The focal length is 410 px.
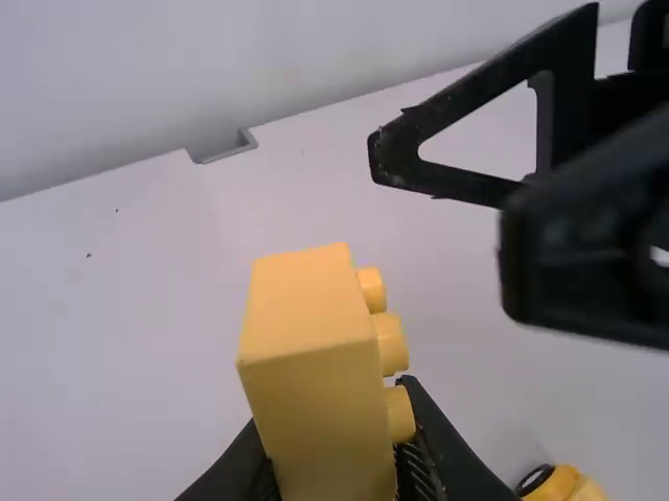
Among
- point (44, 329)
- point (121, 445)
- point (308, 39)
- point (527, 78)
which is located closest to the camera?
point (527, 78)

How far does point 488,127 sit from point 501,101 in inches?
2.58

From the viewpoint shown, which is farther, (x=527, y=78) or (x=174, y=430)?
(x=174, y=430)

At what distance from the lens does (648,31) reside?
4.84 inches

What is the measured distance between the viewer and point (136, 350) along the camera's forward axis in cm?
27.4

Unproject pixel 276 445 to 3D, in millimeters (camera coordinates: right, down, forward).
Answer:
(-11, 31, 65)

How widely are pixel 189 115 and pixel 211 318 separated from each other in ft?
0.728

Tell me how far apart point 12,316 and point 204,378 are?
5.64 inches

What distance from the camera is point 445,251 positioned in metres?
0.353

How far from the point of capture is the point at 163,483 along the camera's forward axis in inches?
9.02

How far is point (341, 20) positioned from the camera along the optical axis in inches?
16.38

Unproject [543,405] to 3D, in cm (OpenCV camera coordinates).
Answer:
(13.7, 10.4, 27.9)

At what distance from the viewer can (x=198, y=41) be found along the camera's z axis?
356mm

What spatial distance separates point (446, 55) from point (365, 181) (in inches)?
10.43

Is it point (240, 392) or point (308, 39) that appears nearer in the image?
point (240, 392)

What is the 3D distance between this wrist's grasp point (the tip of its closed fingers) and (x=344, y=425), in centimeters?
3.8

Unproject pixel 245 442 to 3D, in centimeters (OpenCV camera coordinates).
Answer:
(-1.6, 3.0, 6.5)

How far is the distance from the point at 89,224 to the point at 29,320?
0.292ft

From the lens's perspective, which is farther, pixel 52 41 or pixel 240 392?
pixel 52 41

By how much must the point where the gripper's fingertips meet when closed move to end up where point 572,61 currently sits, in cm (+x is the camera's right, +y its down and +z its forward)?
(6.7, -9.2, 2.5)

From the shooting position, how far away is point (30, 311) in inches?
11.11

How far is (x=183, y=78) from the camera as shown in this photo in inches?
14.68

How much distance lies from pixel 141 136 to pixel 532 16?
0.544 meters

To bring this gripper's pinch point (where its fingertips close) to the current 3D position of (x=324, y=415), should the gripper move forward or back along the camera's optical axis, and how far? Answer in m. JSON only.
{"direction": "back", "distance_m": 0.038}

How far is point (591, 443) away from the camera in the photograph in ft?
0.877

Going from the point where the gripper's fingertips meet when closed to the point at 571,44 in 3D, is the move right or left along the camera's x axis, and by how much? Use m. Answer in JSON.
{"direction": "right", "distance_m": 0.066}

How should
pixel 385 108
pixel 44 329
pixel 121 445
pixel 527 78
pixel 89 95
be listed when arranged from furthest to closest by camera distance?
pixel 385 108 → pixel 89 95 → pixel 44 329 → pixel 121 445 → pixel 527 78
